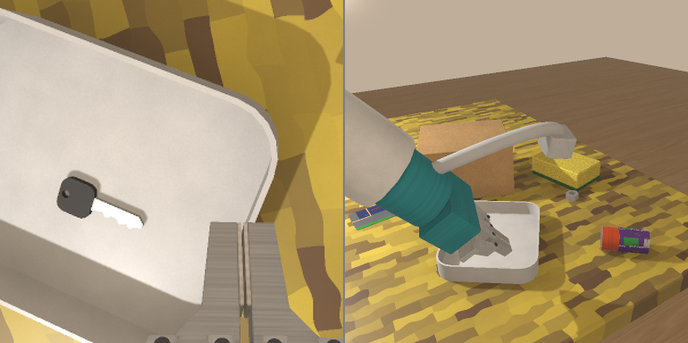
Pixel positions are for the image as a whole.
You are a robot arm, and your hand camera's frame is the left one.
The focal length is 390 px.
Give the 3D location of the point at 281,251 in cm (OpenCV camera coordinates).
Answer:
(5.2, 3.7, 18.2)

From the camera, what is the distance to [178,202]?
0.187m

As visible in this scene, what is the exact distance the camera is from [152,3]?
170mm

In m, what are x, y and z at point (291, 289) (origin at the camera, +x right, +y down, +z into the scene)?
(0.058, 0.056, 0.185)

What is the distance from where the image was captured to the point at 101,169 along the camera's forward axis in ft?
0.636

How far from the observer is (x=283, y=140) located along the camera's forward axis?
169 millimetres

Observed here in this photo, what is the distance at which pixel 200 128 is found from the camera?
0.574ft

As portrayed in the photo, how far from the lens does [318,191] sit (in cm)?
17.0

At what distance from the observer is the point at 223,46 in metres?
0.166

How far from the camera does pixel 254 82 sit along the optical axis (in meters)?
0.166

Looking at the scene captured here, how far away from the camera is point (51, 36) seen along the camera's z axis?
18.4 cm

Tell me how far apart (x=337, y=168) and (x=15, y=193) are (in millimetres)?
159

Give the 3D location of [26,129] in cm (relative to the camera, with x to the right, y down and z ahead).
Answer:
(-7.1, -2.1, 20.0)
